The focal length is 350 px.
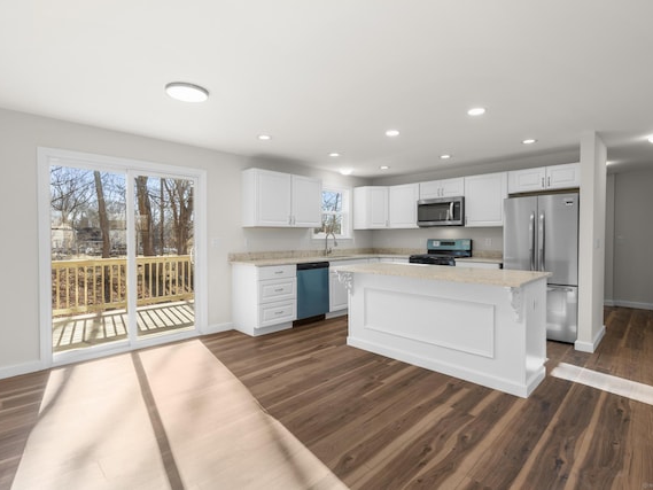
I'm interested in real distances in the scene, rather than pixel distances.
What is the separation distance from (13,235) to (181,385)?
1.97 meters

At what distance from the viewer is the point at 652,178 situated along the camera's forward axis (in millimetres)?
5516

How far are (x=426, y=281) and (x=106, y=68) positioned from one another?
2.90 meters

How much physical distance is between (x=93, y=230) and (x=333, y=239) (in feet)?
11.5

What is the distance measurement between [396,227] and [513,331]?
11.6ft

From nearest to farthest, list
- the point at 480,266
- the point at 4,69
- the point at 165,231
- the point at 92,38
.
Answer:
the point at 92,38
the point at 4,69
the point at 165,231
the point at 480,266

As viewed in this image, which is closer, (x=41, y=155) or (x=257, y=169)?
(x=41, y=155)

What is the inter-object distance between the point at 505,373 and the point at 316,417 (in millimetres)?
1516

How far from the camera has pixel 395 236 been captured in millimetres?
6517

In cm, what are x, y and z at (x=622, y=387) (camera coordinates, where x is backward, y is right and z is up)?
(-277, 237, -114)

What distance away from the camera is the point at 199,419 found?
2.38 m

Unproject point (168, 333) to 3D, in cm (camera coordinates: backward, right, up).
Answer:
(-422, -186, -104)

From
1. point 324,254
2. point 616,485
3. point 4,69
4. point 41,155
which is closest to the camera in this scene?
point 616,485

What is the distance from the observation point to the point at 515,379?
8.80 feet

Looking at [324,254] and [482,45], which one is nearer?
[482,45]

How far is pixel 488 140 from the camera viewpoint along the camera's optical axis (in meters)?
4.00

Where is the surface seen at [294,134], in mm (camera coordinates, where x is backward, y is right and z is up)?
(-3806, -339, 1181)

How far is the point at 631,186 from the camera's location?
18.7ft

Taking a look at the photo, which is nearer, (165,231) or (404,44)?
(404,44)

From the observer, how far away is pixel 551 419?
7.57ft

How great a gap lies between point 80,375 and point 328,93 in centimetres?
319

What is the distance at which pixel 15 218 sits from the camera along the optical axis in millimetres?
3167

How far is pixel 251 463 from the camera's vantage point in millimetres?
1920
